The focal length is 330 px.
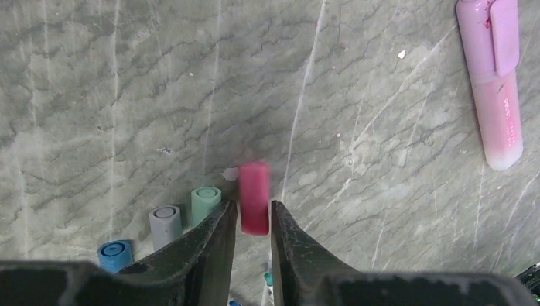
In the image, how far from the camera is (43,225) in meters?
0.120

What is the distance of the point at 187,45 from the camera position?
0.119 meters

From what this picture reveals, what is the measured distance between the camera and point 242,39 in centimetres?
12.6

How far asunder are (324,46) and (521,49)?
134 millimetres

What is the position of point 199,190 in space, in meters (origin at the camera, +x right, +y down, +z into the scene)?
(-0.030, 0.016, 0.139)

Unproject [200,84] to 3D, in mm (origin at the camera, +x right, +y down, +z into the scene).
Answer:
(-26, -25, 126)

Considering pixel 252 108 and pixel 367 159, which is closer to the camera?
pixel 252 108

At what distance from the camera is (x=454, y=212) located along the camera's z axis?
0.231 metres

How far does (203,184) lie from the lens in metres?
0.141

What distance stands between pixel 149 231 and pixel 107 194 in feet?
0.080

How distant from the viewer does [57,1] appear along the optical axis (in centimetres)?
9.9

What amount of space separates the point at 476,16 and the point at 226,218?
144 millimetres

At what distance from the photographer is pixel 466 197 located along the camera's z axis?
0.756 feet

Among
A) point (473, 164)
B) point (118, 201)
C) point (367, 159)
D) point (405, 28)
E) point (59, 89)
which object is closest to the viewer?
point (59, 89)

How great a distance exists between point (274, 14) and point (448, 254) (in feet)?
0.727

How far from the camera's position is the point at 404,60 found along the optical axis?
16.2 cm

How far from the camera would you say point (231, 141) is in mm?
140

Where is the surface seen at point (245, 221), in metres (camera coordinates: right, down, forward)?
(-0.011, 0.029, 0.143)

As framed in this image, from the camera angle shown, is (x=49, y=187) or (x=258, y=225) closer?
(x=49, y=187)

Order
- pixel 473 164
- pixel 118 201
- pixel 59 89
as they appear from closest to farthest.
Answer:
pixel 59 89, pixel 118 201, pixel 473 164

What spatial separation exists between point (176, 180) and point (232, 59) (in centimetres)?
5.3

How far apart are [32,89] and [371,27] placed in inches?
5.16

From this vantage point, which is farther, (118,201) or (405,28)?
(405,28)
